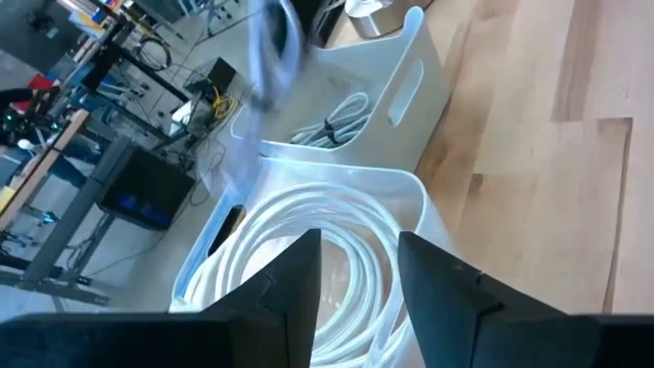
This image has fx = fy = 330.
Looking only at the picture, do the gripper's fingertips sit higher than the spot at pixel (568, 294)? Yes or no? yes
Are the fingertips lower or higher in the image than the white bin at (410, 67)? lower
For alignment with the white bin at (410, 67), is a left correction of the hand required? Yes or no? no
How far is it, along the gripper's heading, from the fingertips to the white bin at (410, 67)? roughly 15.7 cm
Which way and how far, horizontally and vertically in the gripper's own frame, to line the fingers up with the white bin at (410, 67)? right by 4.7 cm, up by 5.5 cm
